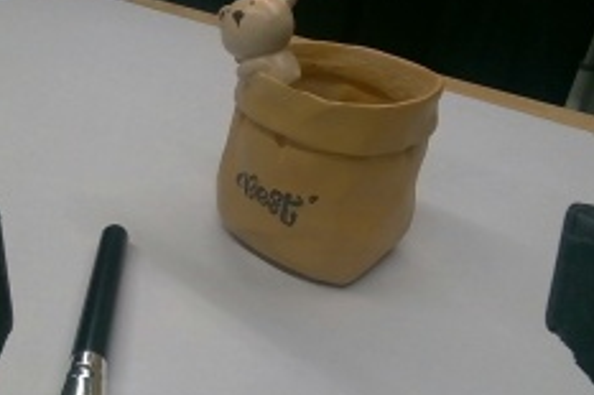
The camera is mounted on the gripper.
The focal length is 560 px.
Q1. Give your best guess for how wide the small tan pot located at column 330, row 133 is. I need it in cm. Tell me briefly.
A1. About 7.4 centimeters, judging by the image.

